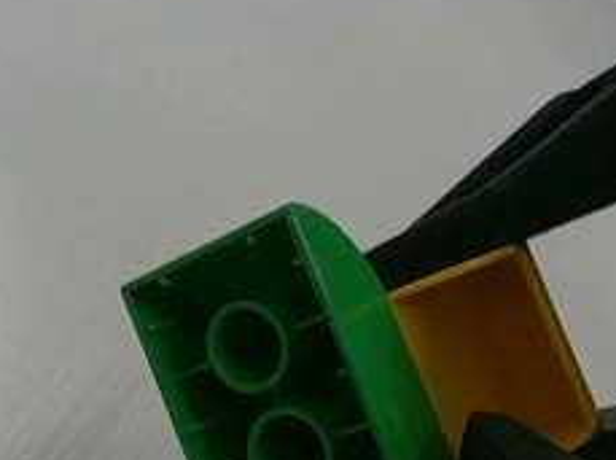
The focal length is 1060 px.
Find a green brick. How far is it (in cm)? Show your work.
Location: (289, 399)
Opposite edges: (181, 439), (408, 348)
Size in pixels = √((408 - 181)² + (439 - 348)²) = 245 px
Actual size ≈ 3.6 cm
Depth = focal length · actual size / size in pixels = 1060 · 3.6 / 245 = 15.6 cm
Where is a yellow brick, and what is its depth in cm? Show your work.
Location: (498, 342)
Opposite edges: (428, 391), (566, 336)
Size in pixels = √((566 - 428)² + (391 - 336)²) = 149 px
Actual size ≈ 2.4 cm
Depth = focal length · actual size / size in pixels = 1060 · 2.4 / 149 = 17.1 cm
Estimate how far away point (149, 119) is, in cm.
39.4
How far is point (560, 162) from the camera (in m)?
0.156
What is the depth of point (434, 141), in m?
0.485
